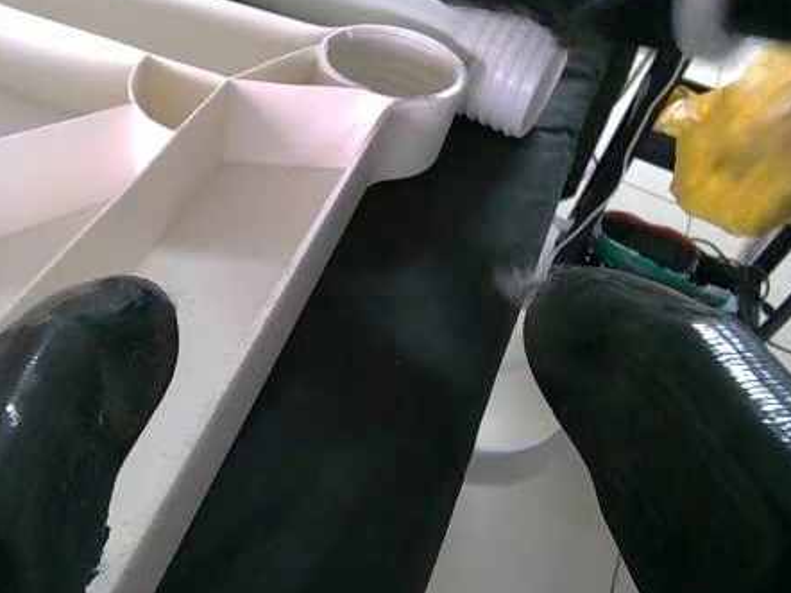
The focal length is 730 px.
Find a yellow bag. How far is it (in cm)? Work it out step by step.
Position in the image: (765, 151)
Opposite edges: (743, 74), (786, 222)
Size in pixels = √((786 − 743)² + (222 − 74)²) = 154 px
Real size ≈ 20.8 cm
Depth = focal length × real size / size in pixels = 730 × 20.8 / 154 = 98.6 cm
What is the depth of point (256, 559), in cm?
16.1
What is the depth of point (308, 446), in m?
0.184
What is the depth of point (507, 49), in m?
0.282
